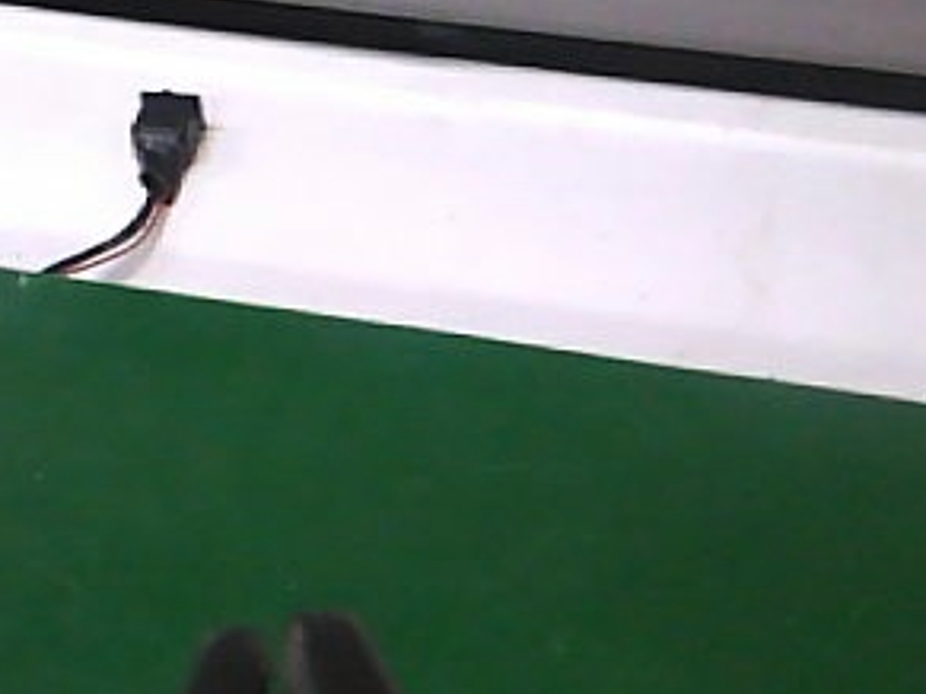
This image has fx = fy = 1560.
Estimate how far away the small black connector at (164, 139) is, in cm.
52.0
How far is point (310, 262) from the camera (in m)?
0.483
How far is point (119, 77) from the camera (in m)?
0.546
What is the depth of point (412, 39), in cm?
54.3
